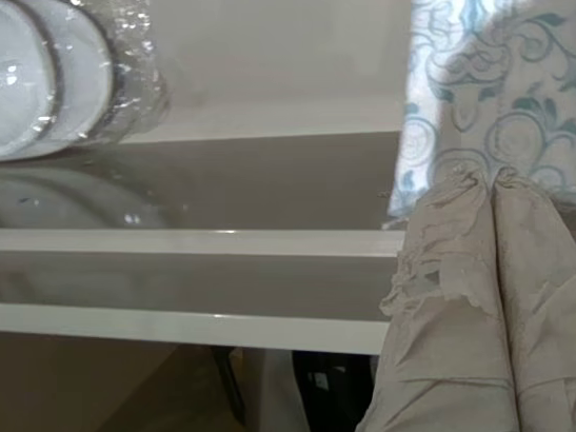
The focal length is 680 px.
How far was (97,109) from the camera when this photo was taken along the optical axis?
556mm

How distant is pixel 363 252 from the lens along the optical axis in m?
0.330

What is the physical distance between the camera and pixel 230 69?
0.508 meters

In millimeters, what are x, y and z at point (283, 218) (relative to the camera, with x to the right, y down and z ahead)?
(0, 2, 373)

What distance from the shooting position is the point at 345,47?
45.7cm

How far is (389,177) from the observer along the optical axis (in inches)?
15.33

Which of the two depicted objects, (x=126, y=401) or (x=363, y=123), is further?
(x=126, y=401)

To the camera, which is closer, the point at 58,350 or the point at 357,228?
the point at 357,228

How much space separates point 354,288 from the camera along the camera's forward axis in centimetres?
31.1

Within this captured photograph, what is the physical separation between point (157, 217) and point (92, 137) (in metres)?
0.183

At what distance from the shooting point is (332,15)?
0.452 metres

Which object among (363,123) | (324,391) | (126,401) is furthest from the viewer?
(126,401)

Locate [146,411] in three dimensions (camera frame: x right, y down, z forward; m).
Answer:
(-0.211, 0.305, 1.109)

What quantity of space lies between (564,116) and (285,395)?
1.956 ft

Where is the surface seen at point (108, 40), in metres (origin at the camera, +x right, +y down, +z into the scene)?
(-0.127, -0.128, 0.538)

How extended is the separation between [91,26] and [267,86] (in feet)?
0.457

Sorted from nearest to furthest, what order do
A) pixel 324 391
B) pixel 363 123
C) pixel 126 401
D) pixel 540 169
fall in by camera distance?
pixel 540 169 < pixel 363 123 < pixel 324 391 < pixel 126 401

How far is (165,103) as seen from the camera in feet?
1.800

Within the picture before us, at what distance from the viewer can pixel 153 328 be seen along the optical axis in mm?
350

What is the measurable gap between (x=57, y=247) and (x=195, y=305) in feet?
0.453

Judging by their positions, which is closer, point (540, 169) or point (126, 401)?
point (540, 169)

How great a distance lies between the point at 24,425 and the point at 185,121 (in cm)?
68.3

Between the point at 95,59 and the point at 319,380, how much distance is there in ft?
1.437
